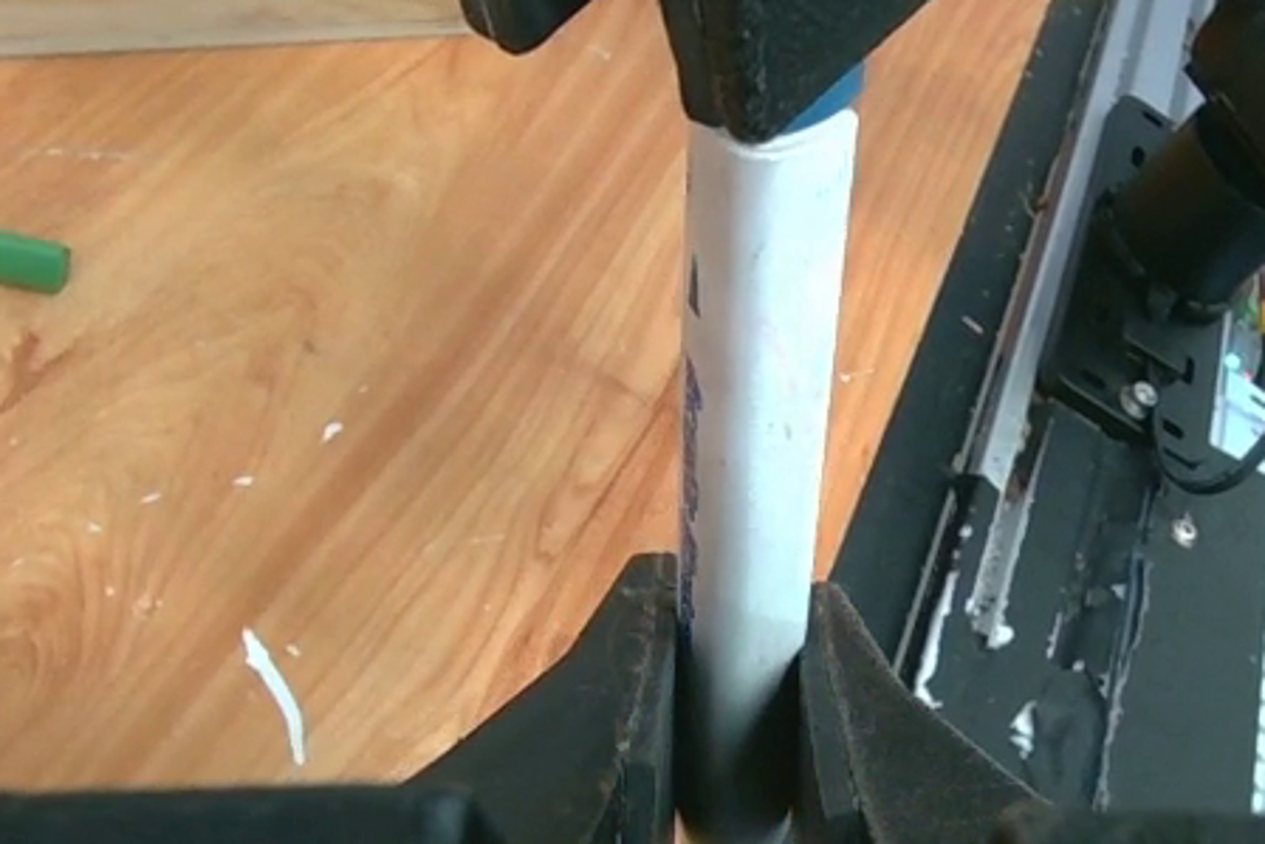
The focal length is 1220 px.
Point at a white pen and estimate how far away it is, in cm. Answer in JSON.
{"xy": [763, 376], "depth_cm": 9.5}
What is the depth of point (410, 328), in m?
0.339
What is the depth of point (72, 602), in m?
0.265
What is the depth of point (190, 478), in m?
0.290
